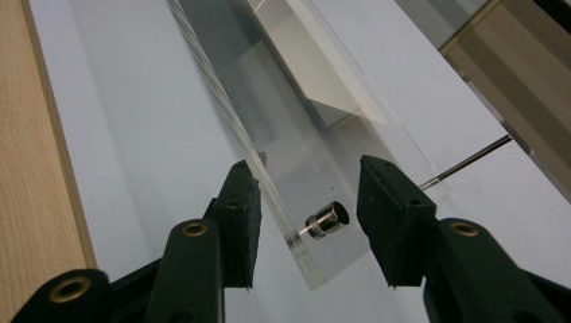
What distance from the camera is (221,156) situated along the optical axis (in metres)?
0.19

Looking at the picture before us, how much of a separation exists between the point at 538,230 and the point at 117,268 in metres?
0.39

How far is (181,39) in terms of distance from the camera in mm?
231

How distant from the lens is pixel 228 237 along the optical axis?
0.07 meters

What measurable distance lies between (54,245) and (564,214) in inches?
19.61

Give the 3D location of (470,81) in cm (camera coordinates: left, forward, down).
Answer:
(-86.2, 135.0, -37.1)

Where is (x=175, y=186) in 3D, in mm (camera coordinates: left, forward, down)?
(62, 166, 14)

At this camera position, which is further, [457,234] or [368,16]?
[368,16]

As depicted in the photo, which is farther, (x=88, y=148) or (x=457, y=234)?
(x=88, y=148)

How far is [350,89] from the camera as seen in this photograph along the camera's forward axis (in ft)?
0.97

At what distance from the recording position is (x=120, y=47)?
0.661 ft

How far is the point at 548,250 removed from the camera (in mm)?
295

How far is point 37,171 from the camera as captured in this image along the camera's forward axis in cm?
16.0

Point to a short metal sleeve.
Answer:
(327, 218)

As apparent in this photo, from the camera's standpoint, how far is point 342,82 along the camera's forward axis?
296 mm

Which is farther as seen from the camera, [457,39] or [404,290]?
[457,39]

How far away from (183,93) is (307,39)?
16.8 centimetres

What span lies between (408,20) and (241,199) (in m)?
0.52
